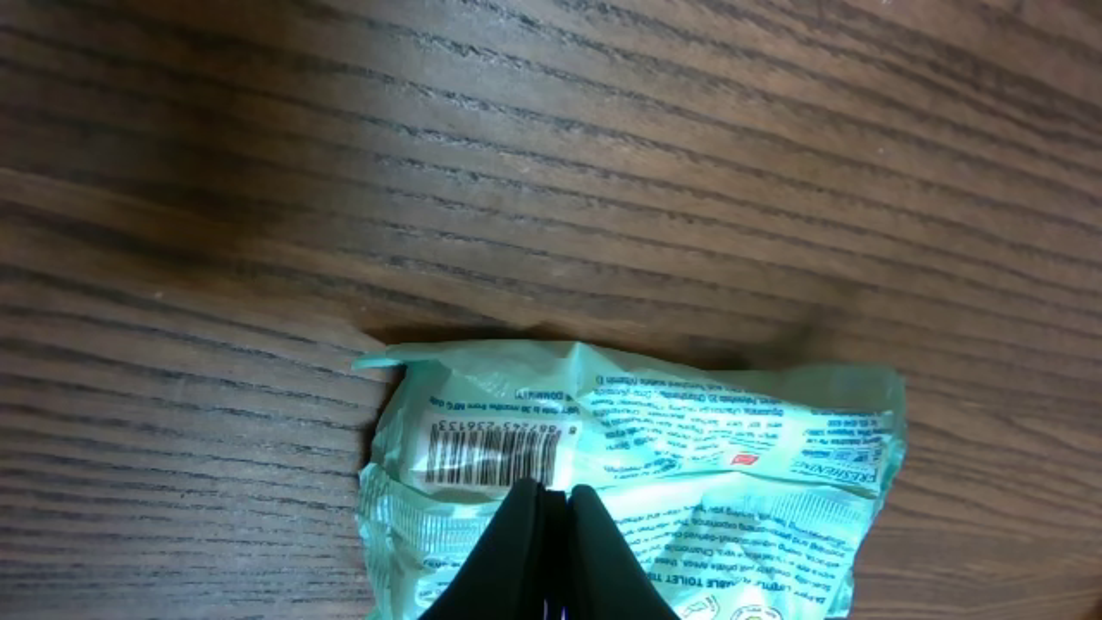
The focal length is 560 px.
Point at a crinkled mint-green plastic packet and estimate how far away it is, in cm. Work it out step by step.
Location: (724, 465)
Edge pixels: (360, 479), (892, 479)
Apparent span = 892 - 360 = 532 px
Physical span ≈ 11.9 cm
Distance from the camera = focal length · physical span / apparent span = 560 · 11.9 / 532 = 12.5 cm
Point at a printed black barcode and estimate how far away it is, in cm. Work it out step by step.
Location: (491, 452)
Edge pixels: (429, 457), (557, 457)
Apparent span = 557 - 429 = 128 px
Physical span ≈ 2.4 cm
Distance from the camera = focal length · physical span / apparent span = 560 · 2.4 / 128 = 10.5 cm
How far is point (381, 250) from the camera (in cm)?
10.4
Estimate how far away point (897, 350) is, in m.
0.167
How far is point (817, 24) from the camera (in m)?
0.119
